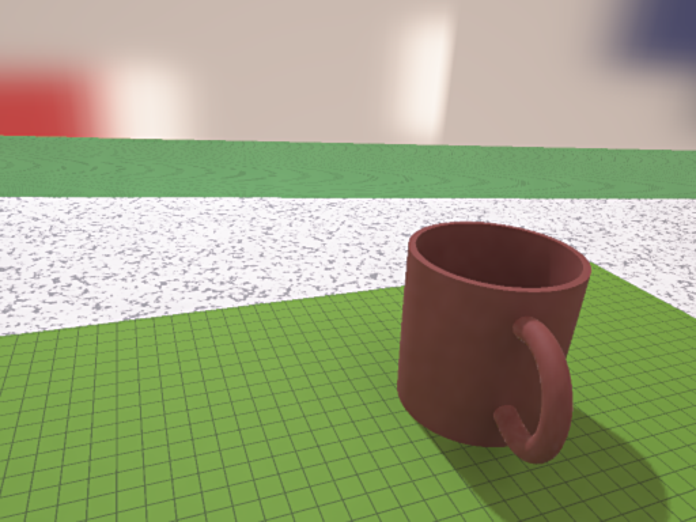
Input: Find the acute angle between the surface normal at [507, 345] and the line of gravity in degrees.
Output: 88°
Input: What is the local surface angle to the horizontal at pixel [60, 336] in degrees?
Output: 1°
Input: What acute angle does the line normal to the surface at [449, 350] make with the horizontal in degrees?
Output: 2°
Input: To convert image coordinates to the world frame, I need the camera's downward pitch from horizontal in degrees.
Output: 24°
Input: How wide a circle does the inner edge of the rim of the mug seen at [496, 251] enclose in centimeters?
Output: 7.2 centimeters
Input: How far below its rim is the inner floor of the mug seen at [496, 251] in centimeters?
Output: 7.3 centimeters
